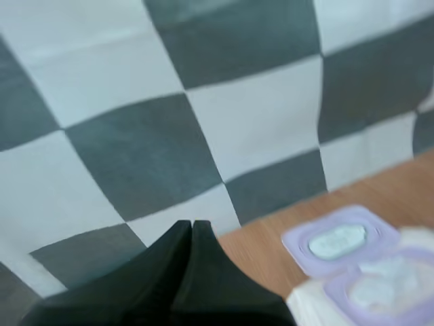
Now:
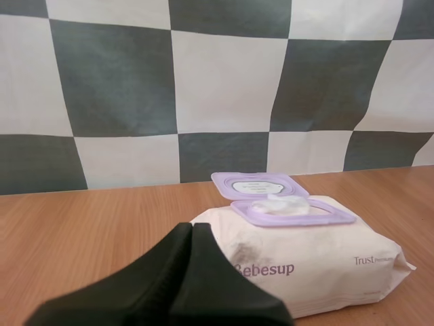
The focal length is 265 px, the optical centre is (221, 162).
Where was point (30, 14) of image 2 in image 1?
[44, 132]
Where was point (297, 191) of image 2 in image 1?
[384, 233]
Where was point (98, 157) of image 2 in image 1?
[154, 230]
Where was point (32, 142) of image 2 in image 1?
[89, 237]
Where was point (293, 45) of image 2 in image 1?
[329, 56]
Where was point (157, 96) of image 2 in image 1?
[192, 157]
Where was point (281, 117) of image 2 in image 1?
[329, 127]
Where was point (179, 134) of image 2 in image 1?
[225, 183]
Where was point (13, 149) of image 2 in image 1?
[76, 249]
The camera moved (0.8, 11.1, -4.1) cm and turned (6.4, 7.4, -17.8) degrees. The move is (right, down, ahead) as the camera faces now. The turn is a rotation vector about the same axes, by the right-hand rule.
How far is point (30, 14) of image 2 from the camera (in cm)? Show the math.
Same point in image 1: (44, 132)
Lens distortion: small
Without the rotation = (44, 132) rotated by (-6.4, -7.4, 17.8) degrees = (9, 98)
Disparity in y = 98 - 14 = 84 px
Pixels from centre = 98 - 162 = -64 px
Depth = (focal length * move down - pixels from centre * move ahead) / disparity = (265 * 11.1 - (-64) * (-4.1)) / 84 = (2941.5 - 262.4) / 84 = 2679.1 / 84 = 31.9 cm
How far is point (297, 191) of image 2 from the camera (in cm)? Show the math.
Same point in image 1: (384, 233)
Lens distortion: small
Without the rotation = (384, 233) rotated by (-6.4, -7.4, 17.8) degrees = (314, 301)
Disparity in y = 301 - 191 = 110 px
Pixels from centre = 301 - 162 = 139 px
Depth = (focal length * move down - pixels from centre * move ahead) / disparity = (265 * 11.1 - 139 * (-4.1)) / 110 = (2941.5 - (-569.9)) / 110 = 3511.4 / 110 = 31.9 cm
